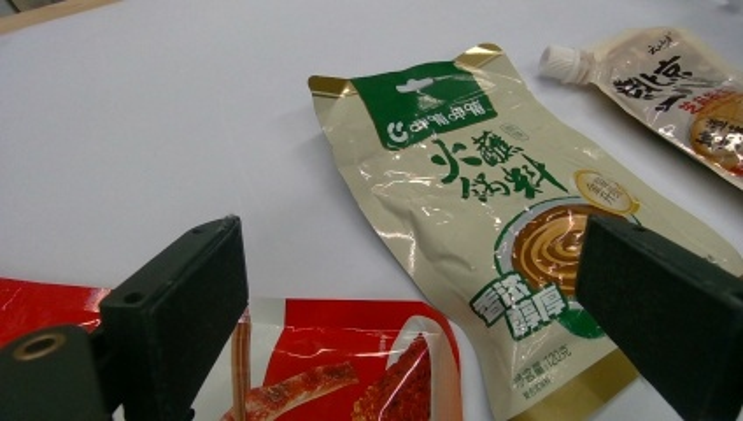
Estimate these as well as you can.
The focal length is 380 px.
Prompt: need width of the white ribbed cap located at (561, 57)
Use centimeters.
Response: 2.1

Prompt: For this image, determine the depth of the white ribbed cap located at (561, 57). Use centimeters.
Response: 22.2

